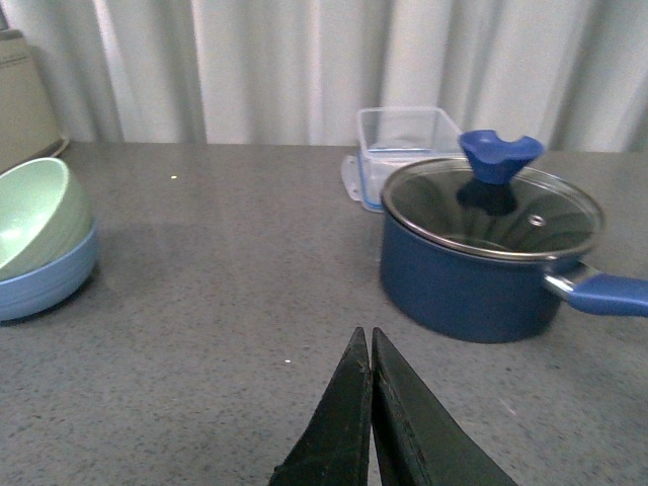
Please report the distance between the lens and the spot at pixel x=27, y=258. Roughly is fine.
I'd say 29 cm.
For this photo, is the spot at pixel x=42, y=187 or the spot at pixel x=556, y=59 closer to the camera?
Looks like the spot at pixel x=42, y=187.
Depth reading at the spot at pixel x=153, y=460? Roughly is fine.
I'd say 24 cm.
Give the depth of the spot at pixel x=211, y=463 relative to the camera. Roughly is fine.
Depth: 23 cm.
